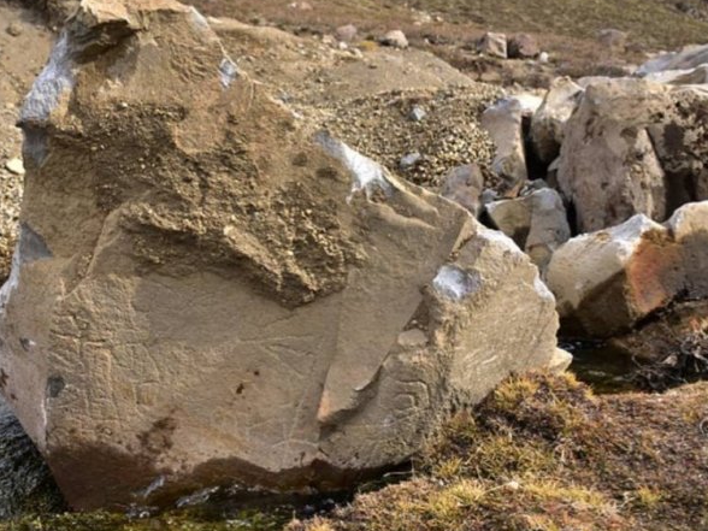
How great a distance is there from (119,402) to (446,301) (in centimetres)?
330

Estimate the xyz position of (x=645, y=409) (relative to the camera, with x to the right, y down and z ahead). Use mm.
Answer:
(2864, 1425, 9029)

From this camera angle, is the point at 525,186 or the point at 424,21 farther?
the point at 424,21

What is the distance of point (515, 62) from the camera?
3600 cm

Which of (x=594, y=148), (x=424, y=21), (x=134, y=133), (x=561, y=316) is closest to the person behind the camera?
(x=134, y=133)

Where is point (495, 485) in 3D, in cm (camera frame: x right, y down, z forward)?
(121, 190, 778)

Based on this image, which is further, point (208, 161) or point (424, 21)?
point (424, 21)

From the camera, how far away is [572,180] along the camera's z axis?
15394 millimetres

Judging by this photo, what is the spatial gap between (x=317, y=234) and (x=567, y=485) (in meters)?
3.20

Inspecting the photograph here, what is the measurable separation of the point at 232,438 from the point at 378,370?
5.19 ft

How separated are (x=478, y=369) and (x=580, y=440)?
47.3 inches

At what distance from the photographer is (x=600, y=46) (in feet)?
145

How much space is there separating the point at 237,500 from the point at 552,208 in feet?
27.3

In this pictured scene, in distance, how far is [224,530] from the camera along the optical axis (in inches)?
322

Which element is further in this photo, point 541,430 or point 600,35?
point 600,35

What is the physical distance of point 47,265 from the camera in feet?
26.9

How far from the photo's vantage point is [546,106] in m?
18.2

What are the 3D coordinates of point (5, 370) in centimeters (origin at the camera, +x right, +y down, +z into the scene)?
(-349, 105, 860)

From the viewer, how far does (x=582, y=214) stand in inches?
585

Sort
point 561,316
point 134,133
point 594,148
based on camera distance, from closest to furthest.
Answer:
point 134,133 → point 561,316 → point 594,148

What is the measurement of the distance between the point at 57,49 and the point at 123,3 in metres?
0.81

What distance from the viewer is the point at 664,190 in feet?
47.4

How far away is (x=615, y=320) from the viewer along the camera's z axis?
39.7 ft
